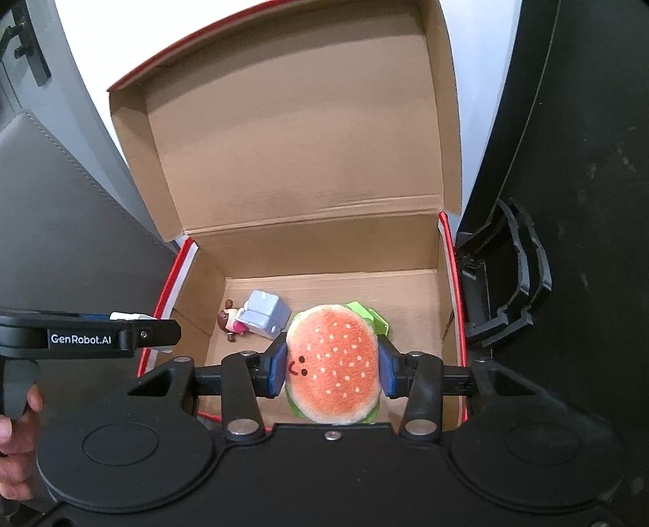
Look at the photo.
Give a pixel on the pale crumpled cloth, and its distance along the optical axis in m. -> I'd need a view that shows the pale crumpled cloth, and this one doesn't.
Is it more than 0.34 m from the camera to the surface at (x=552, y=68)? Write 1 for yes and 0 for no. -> 0
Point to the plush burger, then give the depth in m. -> (x=332, y=359), 0.116 m
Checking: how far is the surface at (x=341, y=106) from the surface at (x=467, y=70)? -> Around 0.125 m
